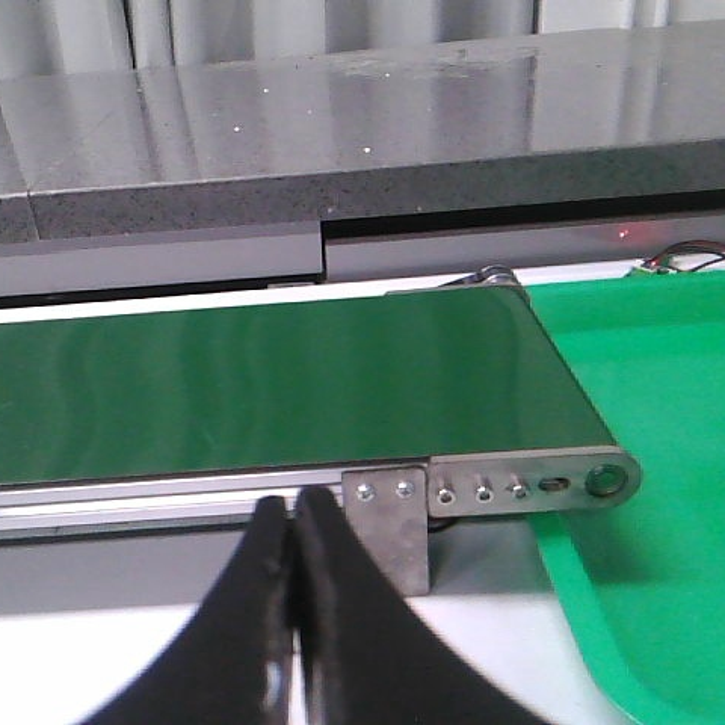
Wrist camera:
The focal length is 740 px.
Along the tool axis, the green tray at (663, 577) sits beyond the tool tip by 0.165 m.
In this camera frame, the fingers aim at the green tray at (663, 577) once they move down.
